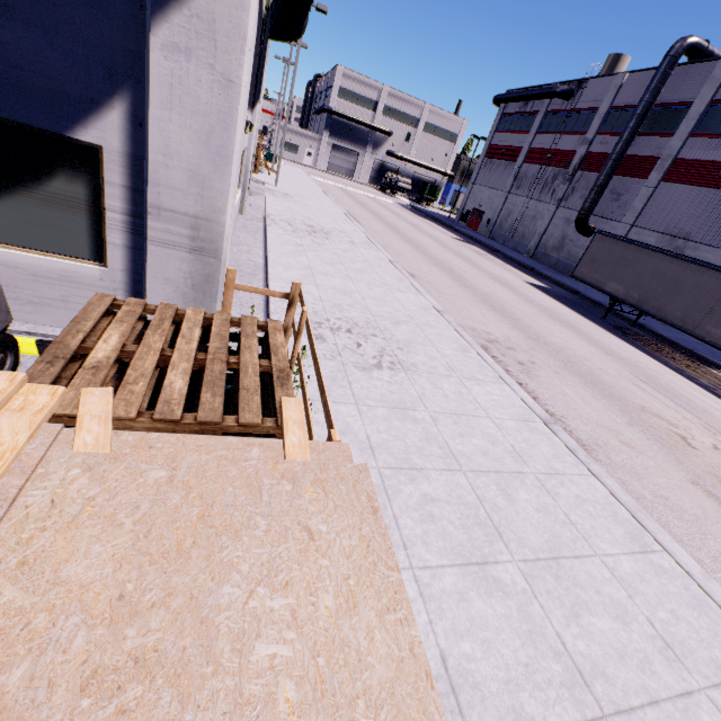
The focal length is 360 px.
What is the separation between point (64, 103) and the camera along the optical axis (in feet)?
12.8

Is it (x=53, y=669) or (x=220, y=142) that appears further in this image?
(x=220, y=142)

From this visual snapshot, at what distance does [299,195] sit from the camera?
24391mm

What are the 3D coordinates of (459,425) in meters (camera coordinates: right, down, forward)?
(1.60, 1.05, 5.85)

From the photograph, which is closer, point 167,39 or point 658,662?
point 658,662

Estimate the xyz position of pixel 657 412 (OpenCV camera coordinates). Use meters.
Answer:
(8.03, 1.42, 9.75)

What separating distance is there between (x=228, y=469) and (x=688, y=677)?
4.66 m

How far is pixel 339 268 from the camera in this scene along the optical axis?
1175 cm

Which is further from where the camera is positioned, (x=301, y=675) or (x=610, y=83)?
(x=610, y=83)

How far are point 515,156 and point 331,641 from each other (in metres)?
47.6

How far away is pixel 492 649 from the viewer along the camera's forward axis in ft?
9.97

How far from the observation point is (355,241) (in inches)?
646

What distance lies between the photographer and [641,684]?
124 inches

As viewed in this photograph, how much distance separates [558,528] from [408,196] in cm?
7464

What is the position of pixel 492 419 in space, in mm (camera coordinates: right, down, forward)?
(2321, 1037, 6320)

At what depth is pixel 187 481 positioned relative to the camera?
1.66 m

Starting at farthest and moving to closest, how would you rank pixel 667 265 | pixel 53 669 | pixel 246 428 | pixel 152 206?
pixel 667 265 → pixel 152 206 → pixel 246 428 → pixel 53 669

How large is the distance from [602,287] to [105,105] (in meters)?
22.5

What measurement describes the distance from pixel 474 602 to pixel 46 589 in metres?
3.37

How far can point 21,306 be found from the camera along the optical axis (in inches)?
192

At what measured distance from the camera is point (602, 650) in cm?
331

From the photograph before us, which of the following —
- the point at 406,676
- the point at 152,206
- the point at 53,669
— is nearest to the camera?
the point at 53,669

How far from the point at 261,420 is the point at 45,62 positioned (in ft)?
14.4
